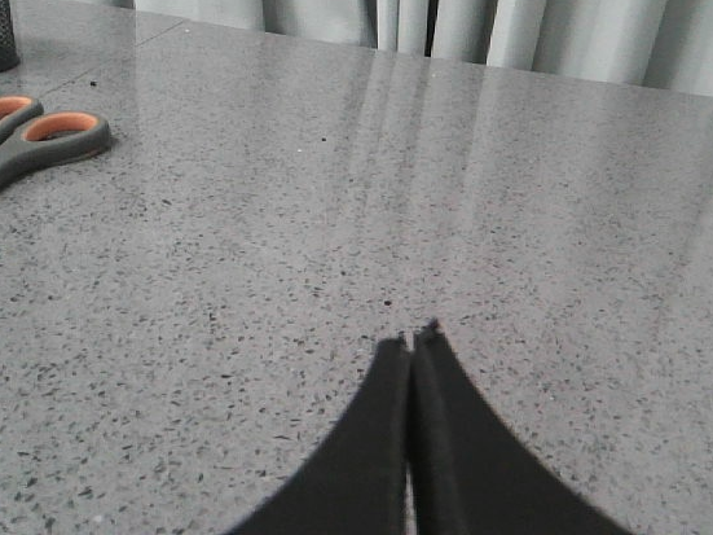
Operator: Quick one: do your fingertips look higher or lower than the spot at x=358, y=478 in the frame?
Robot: higher
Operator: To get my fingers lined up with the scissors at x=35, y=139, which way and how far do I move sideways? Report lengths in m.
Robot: left by 0.200
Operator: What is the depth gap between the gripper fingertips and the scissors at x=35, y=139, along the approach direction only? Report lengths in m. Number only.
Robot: 0.237
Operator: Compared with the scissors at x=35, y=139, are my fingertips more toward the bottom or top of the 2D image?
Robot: bottom
